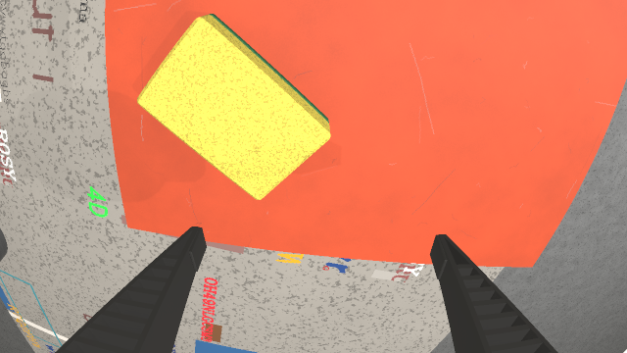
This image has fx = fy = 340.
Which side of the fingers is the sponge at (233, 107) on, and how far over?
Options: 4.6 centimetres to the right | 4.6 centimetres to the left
4.6 centimetres to the left
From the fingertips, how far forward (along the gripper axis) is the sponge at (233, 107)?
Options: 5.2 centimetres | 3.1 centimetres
5.2 centimetres
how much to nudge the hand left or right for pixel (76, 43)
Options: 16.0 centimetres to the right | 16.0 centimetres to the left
16.0 centimetres to the left
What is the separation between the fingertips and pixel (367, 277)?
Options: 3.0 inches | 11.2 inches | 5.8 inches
5.8 inches
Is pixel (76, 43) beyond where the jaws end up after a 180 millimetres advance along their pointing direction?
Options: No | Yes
No
